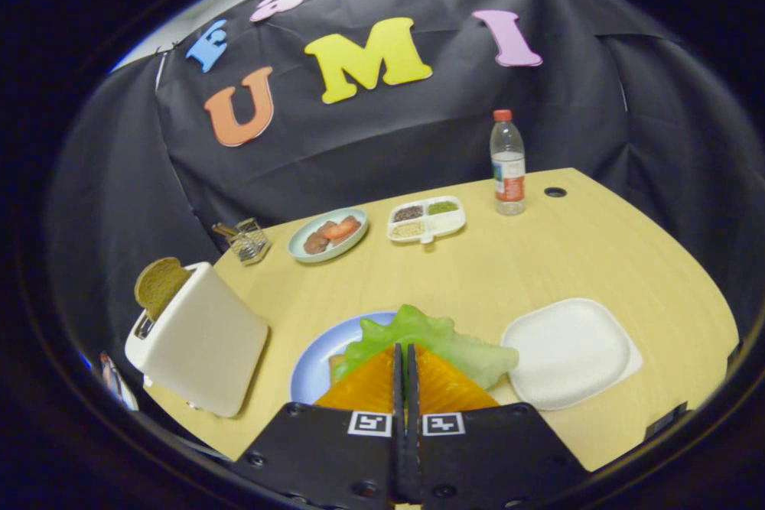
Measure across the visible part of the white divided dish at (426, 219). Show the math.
Real size ≈ 16.6 cm
Edge pixels: (386, 229), (465, 213)
Apparent size = √((465 - 386)² + (229 - 213)²) = 81 px
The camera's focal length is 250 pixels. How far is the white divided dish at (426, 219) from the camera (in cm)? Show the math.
Depth = focal length × real size / apparent size = 250 × 16.6 / 81 = 51.2 cm
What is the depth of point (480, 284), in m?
0.339
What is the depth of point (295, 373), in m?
0.212
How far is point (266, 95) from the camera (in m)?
0.579
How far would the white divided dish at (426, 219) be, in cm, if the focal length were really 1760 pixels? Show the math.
Depth = focal length × real size / apparent size = 1760 × 16.6 / 81 = 360.7 cm
